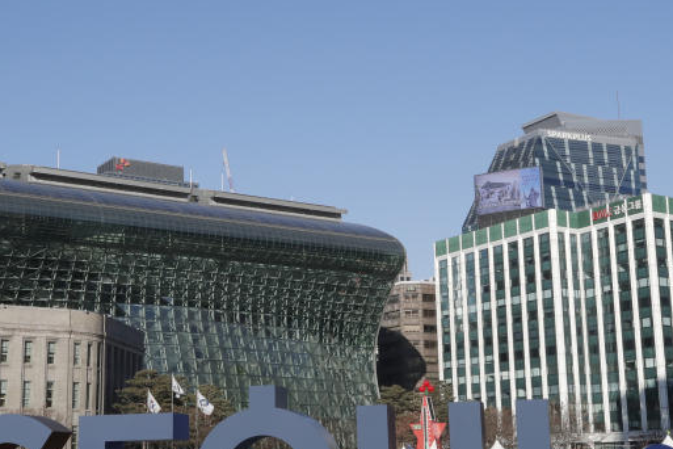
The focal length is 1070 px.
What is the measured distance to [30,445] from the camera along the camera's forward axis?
16.2m

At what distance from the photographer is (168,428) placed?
51.3ft

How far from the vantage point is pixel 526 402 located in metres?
14.5

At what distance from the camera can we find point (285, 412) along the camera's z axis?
48.9 feet

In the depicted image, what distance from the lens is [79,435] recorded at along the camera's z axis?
1607cm
